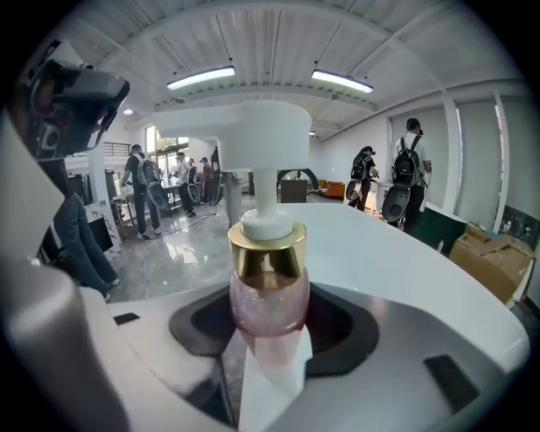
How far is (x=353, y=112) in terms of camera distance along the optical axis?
2953 millimetres

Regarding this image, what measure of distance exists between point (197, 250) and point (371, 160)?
3.599m

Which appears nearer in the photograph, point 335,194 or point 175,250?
point 175,250

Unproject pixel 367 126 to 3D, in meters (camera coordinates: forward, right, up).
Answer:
(2.928, 3.042, 2.927)

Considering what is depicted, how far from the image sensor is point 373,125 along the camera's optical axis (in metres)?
2.686

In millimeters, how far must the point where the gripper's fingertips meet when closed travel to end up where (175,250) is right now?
1993

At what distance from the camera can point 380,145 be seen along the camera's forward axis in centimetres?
265.3

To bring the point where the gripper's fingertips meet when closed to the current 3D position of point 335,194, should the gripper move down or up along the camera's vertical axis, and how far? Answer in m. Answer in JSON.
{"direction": "up", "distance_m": 1.088}

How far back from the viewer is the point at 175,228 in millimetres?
2226

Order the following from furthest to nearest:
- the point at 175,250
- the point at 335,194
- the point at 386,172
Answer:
the point at 335,194 → the point at 386,172 → the point at 175,250

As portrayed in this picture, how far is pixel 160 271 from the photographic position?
1111 mm

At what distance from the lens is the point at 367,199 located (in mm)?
2881

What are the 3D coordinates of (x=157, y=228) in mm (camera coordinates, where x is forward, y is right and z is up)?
(2032, -2258, -175)

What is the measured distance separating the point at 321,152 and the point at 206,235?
6.001 meters

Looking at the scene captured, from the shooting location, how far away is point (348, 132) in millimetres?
3903

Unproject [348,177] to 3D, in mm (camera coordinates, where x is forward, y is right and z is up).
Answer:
(4347, 2994, 1614)

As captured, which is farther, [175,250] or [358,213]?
[175,250]

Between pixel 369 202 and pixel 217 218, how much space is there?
3.829 meters

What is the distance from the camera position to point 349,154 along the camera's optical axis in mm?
4064

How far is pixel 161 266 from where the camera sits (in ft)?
3.884

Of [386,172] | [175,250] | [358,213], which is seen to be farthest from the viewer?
[386,172]

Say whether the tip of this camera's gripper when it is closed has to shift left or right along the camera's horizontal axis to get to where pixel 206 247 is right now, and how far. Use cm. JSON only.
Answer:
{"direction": "left", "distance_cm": 88.7}

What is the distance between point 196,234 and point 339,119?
5.711 m

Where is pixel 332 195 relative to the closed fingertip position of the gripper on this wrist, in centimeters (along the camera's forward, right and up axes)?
(487.0, 254.3, 105.9)

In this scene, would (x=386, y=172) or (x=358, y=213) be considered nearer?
(x=358, y=213)

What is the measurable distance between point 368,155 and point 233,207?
117.74 inches

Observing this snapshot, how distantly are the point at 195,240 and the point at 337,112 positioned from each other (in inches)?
207.74
